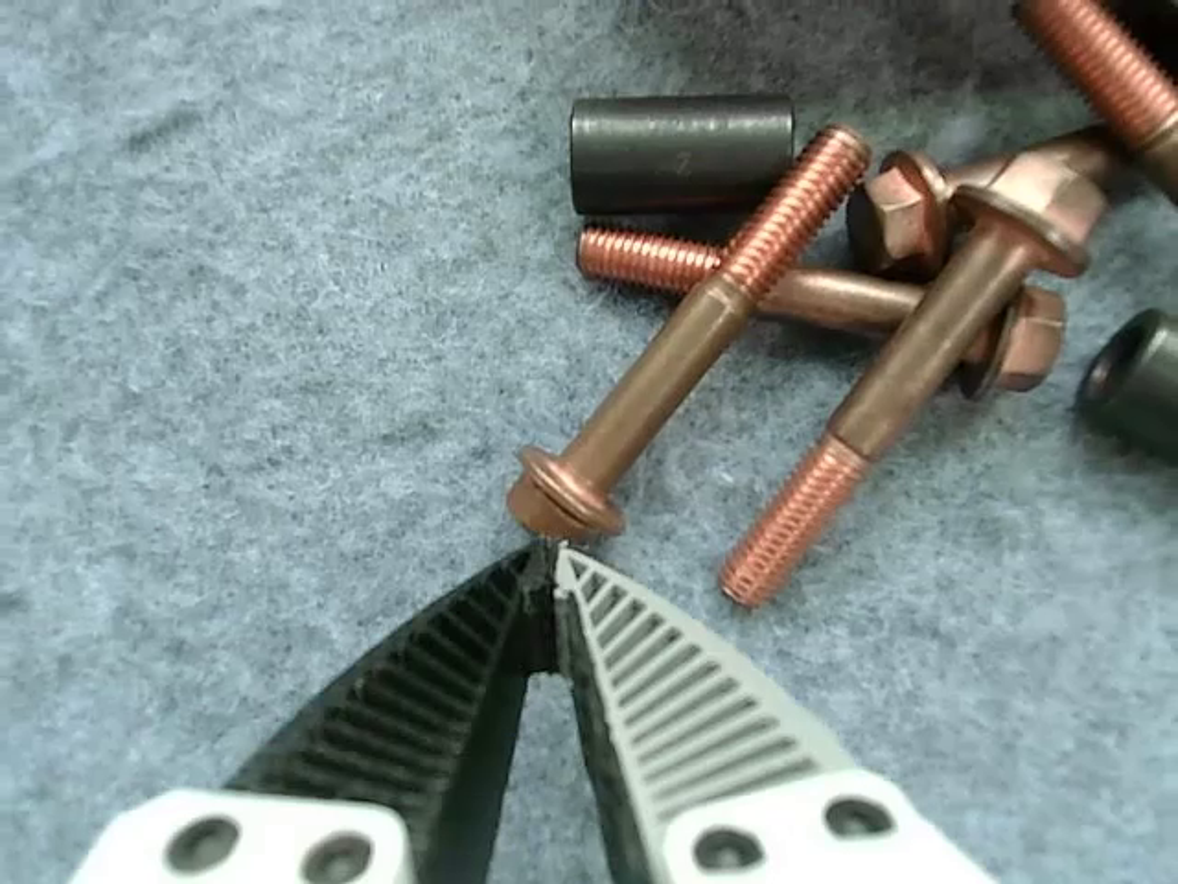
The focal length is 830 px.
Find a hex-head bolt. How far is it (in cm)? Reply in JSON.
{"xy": [1086, 41], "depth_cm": 12.2}
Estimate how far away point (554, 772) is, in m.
0.14
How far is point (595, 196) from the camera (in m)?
0.13
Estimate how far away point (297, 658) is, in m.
0.14
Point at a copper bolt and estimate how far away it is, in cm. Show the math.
Location: (558, 498)
Endpoints: (543, 533), (786, 173)
Span in the image = √((786 − 543)² + (533 − 173)²) = 434 px
Physical span ≈ 6.6 cm
Distance from the camera = focal length × physical span / span in the image = 830 × 6.6 / 434 = 12.6 cm
